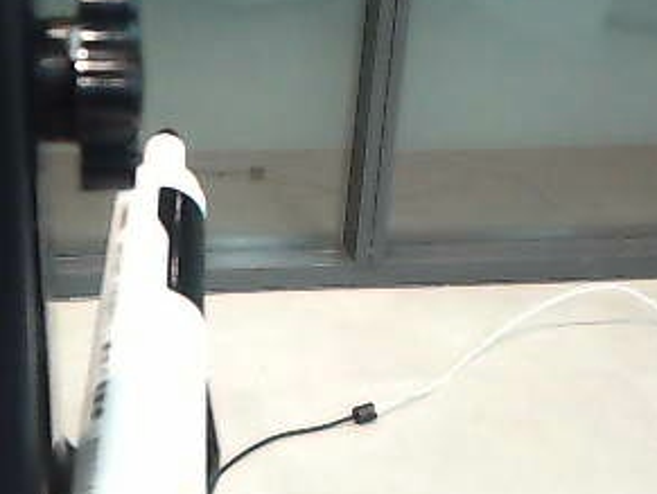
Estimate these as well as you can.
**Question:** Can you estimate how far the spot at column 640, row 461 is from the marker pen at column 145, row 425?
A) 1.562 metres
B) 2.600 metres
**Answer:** A

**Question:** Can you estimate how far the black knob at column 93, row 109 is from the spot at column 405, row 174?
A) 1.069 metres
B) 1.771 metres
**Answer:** B

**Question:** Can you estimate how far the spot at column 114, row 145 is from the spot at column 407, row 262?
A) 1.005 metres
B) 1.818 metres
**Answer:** B

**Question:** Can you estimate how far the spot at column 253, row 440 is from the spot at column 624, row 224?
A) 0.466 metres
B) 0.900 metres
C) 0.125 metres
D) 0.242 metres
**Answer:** B

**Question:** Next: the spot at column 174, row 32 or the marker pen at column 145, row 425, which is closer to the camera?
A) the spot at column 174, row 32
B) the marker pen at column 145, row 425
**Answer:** B

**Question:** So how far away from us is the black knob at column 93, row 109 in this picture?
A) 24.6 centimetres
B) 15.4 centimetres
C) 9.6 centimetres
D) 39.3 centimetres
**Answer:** C

